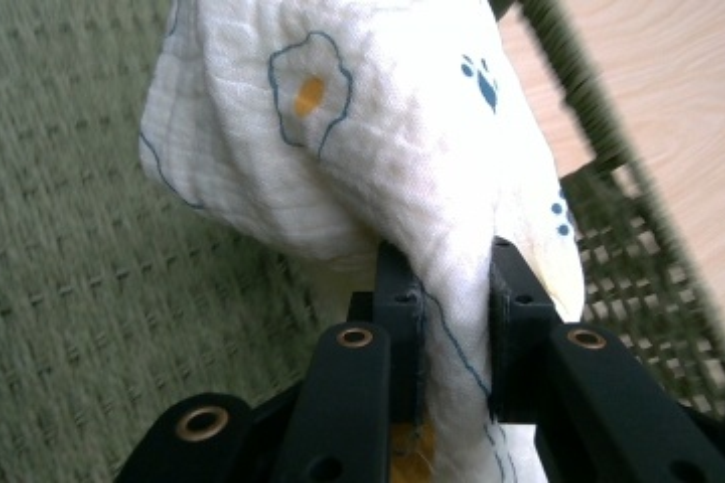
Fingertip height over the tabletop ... 0.129 m
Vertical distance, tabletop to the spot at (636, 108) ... 0.000 m
